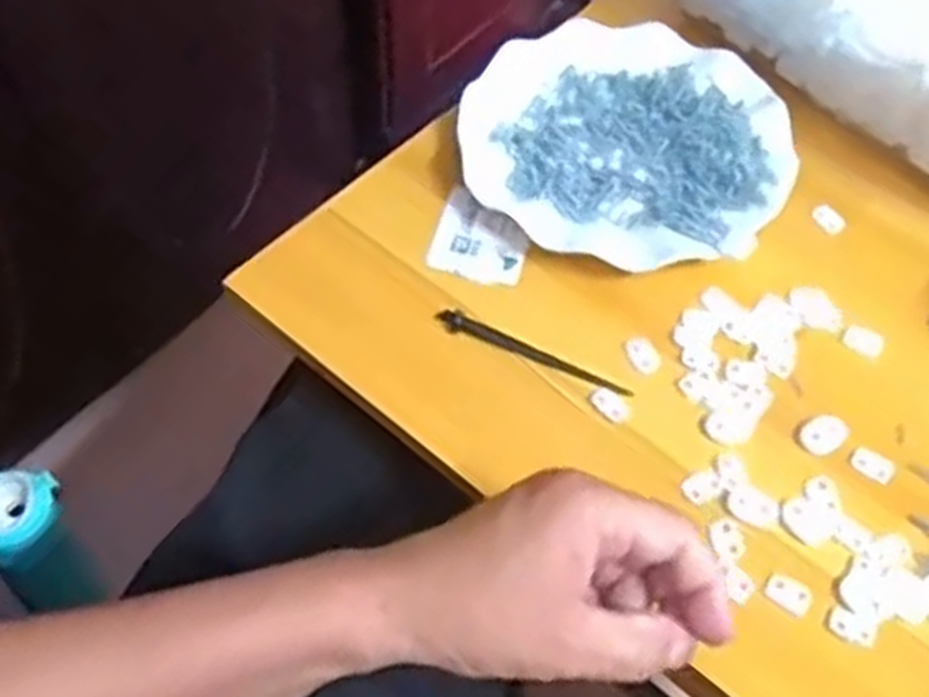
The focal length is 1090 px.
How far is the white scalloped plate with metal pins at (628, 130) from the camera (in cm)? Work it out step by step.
Endpoints: (457, 145), (793, 145)
Actual span: about 19.2 cm
Span in pixels = 793 - 457 = 336 px
Distance from the camera = focal length * actual span / span in pixels = 1090 * 19.2 / 336 = 62.3 cm
